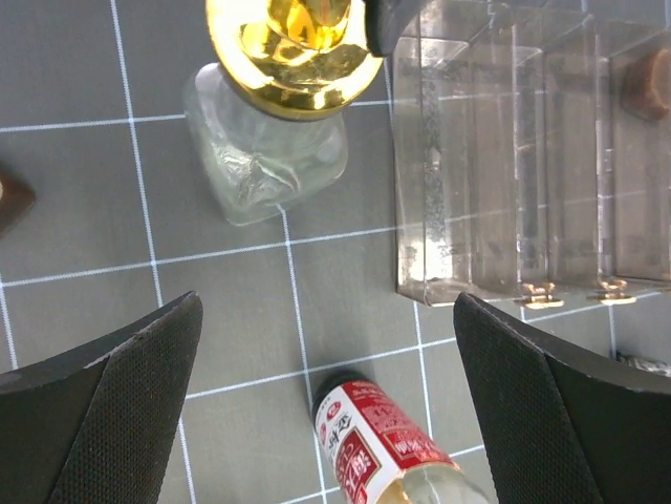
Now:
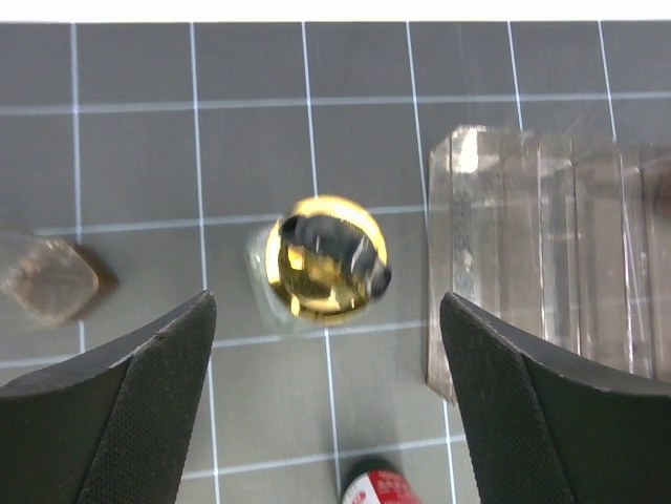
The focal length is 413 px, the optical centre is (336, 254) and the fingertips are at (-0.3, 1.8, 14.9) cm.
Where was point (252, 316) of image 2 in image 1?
[203, 228]
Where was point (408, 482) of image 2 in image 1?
[382, 390]
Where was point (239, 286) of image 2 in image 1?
[185, 194]
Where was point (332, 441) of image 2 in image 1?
[301, 357]
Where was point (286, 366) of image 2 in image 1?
[246, 281]
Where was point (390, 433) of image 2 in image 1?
[361, 344]
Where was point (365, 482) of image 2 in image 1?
[339, 392]
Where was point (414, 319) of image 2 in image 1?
[382, 226]
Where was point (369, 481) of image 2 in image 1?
[343, 391]
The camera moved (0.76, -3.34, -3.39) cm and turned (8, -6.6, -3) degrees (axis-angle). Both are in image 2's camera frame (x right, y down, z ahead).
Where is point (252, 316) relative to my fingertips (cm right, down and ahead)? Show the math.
In image 1: (203, 228)
Lens distortion: small
Without the rotation = (203, 228) rotated by (-8, 6.6, 3) degrees = (254, 280)
Shift in y = 280 - 316 = -36 px
Pixels from centre = 280 - 254 = 26 px
Depth = (focal length * move down - pixels from centre * move ahead) / shift = (413 * (-3.34) - 26 * (-3.39)) / (-36) = (-1379.42 - (-88.14)) / (-36) = -1291.28 / (-36) = 35.9 cm
Right of the camera = (x - centre x) * depth / focal length = (252 - 336) * 35.9 / 413 = -7.3 cm
Down from the camera = (y - centre y) * depth / focal length = (316 - 254) * 35.9 / 413 = 5.4 cm
From the fingertips = (right, down, depth) - fingertips = (-7.3, 5.4, 35.9) - (-0.3, 1.8, 14.9) = (-7.0, 3.6, 21.0) cm
Is that point where the fingertips would close? no
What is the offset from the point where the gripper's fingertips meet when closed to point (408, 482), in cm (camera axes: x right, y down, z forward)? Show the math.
In image 1: (382, 390)
Lens distortion: small
Without the rotation = (382, 390) rotated by (-8, 6.6, 3) degrees = (426, 465)
Shift in x = 426 - 408 = 18 px
Pixels from centre = 426 - 336 = 90 px
Depth = (focal length * move right - pixels from centre * move ahead) / shift = (413 * 0.76 - 90 * (-3.39)) / 18 = (313.88 - (-305.1)) / 18 = 618.98 / 18 = 34.4 cm
Right of the camera: about 6.1 cm
Down from the camera: about 19.2 cm
From the fingertips = (right, down, depth) - fingertips = (6.1, 19.2, 34.4) - (-0.3, 1.8, 14.9) = (6.4, 17.4, 19.5) cm
Is that point where the fingertips would close? no
